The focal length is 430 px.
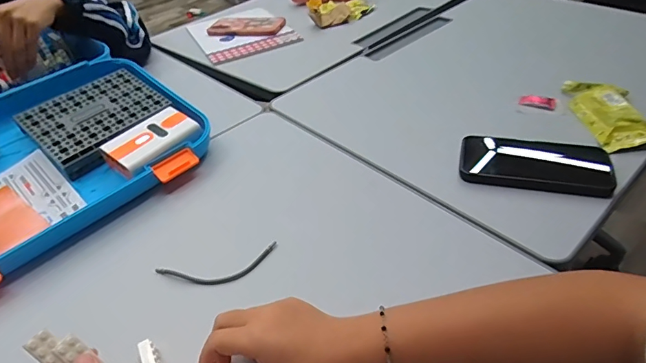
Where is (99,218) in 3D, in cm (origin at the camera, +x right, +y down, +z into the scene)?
(-26.3, 4.4, 52.1)

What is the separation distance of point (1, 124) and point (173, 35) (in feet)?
1.494

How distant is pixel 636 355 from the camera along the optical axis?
29.7cm

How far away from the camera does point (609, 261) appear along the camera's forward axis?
3.544 ft

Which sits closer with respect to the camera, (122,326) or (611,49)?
(122,326)

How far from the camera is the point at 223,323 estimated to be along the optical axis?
1.198ft

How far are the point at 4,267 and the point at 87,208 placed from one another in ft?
0.316

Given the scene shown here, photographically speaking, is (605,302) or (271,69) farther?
(271,69)

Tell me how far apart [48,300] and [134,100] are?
294 mm

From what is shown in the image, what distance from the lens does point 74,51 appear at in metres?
0.807

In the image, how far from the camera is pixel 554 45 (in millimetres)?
1108

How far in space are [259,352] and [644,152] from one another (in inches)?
20.58

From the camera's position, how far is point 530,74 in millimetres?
1276

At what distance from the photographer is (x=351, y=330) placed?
345mm

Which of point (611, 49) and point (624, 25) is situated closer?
point (624, 25)

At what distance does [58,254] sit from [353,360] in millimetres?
364

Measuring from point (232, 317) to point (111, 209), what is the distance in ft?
0.824

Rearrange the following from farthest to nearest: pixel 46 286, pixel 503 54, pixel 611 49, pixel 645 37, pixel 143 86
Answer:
1. pixel 503 54
2. pixel 611 49
3. pixel 645 37
4. pixel 143 86
5. pixel 46 286

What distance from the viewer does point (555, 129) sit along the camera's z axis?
1.839 ft

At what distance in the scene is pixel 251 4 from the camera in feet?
3.463

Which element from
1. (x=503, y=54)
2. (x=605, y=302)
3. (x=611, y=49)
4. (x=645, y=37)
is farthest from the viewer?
(x=503, y=54)

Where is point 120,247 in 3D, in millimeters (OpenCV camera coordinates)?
(-241, 79, 529)

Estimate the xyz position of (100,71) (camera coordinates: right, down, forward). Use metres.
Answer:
(-0.344, -0.171, 0.684)
